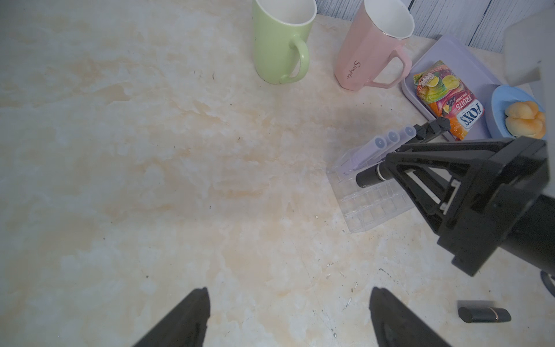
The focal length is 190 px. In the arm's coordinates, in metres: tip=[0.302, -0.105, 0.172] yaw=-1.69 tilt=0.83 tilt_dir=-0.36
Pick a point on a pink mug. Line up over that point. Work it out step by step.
Pink mug: pixel (363, 68)
Going straight down, the gripper lands at: (252, 270)
Gap right in the picture ≈ 0.151 m
Gap up in the picture ≈ 0.274 m
Picture right, in the arm's axes = (cos(yaw), sin(yaw)) = (cos(-1.69), sin(-1.69)) = (-0.119, -0.993)
Picture up, in the arm's axes = (-sin(yaw), cos(yaw)) = (0.993, -0.119)
Move = gap right * picture right + gap up * picture up = 0.151 * (-0.119, -0.993) + 0.274 * (0.993, -0.119) = (0.254, -0.183) m
Goal = tip + move = (0.302, -0.105) + (0.254, -0.183) = (0.556, -0.288) m
Length of the move = sqrt(0.254^2 + (-0.183)^2) = 0.313 m
Lined up before moving (within 0.02 m)? 0.313 >= 0.02, so no
